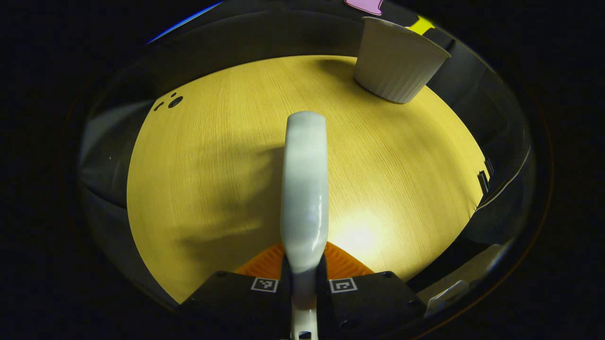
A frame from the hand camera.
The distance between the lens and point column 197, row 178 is 17.6 centimetres.
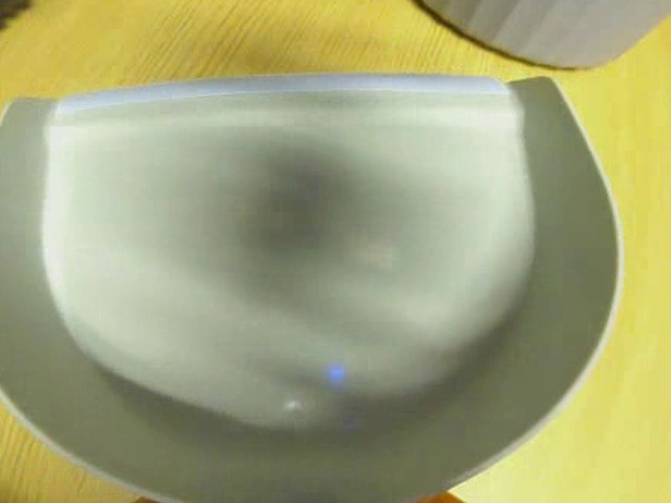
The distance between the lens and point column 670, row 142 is 26.1 centimetres.
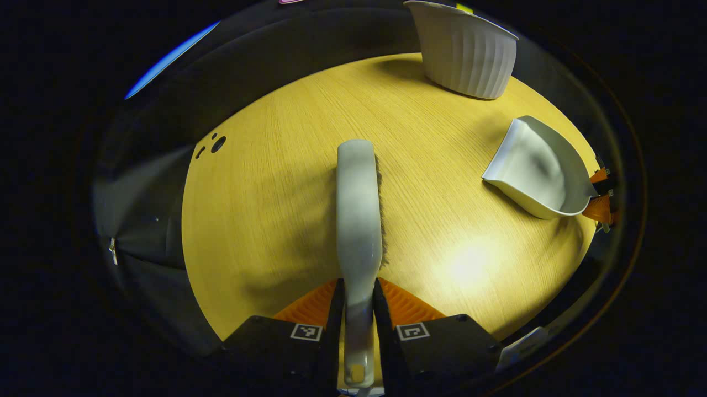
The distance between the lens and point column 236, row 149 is 27.2 centimetres.
